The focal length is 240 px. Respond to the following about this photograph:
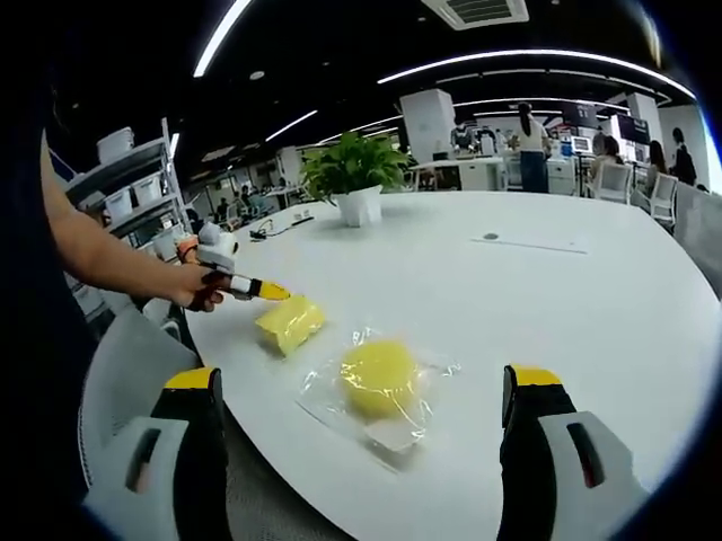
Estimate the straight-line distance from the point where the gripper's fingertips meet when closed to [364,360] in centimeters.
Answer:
11.4

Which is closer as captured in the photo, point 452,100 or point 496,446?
point 496,446

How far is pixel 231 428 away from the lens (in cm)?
20.3

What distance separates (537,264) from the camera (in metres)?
0.37

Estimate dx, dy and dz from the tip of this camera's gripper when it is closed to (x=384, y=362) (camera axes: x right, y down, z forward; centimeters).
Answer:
(1.0, 4.1, 9.6)

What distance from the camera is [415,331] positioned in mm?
308

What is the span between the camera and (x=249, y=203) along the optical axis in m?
5.60

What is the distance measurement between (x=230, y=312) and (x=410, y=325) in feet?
1.27

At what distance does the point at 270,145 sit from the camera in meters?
5.57

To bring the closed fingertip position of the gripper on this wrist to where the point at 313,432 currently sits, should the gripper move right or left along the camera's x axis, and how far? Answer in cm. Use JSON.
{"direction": "left", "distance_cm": 6.2}

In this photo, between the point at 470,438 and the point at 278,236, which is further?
the point at 278,236

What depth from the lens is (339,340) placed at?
1.067 ft

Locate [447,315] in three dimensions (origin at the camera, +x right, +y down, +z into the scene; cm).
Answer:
(12.0, 7.0, 32.0)

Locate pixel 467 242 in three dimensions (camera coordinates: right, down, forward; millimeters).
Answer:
(244, -55, 517)

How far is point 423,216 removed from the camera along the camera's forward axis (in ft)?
2.53

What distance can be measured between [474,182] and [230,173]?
590.4 cm

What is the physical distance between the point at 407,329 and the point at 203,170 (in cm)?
704.5

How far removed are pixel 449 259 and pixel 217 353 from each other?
18.93 inches

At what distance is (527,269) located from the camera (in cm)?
36.1

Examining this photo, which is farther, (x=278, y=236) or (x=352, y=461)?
(x=278, y=236)

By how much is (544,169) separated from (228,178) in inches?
272.09

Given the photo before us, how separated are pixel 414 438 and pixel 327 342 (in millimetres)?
190

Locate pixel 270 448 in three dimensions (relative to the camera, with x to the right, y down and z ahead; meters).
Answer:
(-0.097, 0.190, 0.180)

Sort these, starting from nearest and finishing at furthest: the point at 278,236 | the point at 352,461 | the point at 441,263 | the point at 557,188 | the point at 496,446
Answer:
1. the point at 496,446
2. the point at 352,461
3. the point at 441,263
4. the point at 278,236
5. the point at 557,188

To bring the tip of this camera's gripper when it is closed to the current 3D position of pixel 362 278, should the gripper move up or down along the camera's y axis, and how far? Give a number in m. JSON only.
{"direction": "up", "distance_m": 0.030}

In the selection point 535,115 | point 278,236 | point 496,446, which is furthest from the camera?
point 535,115

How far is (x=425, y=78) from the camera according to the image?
3.87 metres
